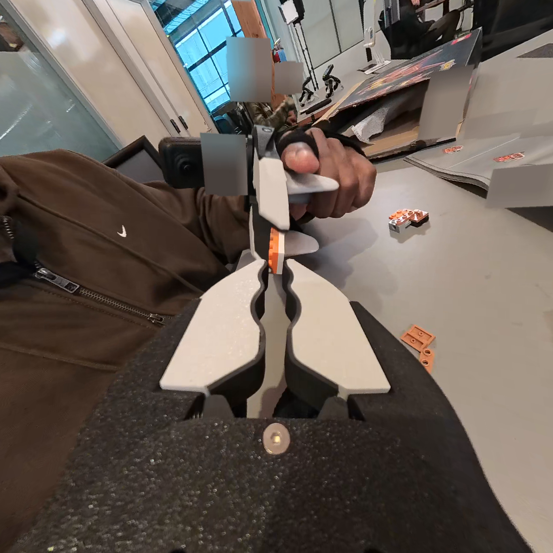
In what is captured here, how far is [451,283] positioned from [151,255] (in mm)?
348

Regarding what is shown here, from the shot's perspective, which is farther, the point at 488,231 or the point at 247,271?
the point at 488,231

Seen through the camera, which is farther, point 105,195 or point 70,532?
point 105,195

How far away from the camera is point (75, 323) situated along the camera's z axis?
220 mm

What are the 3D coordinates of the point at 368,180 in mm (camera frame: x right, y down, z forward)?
(85, -88, 214)

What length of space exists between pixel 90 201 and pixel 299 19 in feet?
17.64

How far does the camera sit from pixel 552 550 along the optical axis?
0.10 m

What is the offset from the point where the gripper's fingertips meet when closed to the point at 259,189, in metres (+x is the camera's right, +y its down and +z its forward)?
(-0.011, -0.049, 0.008)

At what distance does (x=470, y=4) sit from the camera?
340.3 centimetres

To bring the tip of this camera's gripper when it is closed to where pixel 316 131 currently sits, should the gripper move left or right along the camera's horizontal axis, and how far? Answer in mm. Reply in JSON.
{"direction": "right", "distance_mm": 35}

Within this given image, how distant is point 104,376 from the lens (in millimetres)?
214

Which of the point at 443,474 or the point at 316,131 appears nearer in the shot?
the point at 443,474

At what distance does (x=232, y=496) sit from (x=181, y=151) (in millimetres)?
243

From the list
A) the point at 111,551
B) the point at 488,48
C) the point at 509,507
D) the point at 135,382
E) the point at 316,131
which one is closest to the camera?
the point at 111,551

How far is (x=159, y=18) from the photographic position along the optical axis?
3.34 m

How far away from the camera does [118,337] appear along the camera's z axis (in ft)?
0.78

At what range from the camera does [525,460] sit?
11.4cm

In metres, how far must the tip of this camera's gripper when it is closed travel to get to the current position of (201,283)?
0.27

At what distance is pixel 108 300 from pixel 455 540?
299 mm

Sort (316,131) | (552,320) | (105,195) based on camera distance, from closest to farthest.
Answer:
(552,320), (316,131), (105,195)

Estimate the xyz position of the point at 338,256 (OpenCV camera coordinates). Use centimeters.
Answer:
(7.5, -2.4, 28.0)

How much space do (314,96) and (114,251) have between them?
90.28 inches

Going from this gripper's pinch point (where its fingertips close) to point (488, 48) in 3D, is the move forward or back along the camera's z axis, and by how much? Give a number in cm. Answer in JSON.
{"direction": "forward", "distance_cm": 144.4}

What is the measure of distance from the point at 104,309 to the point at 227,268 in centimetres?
23.5

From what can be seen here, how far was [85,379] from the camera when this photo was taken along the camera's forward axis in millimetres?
204

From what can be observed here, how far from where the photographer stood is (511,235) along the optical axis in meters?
0.20

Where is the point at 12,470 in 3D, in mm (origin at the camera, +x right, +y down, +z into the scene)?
(-184, 136, 162)
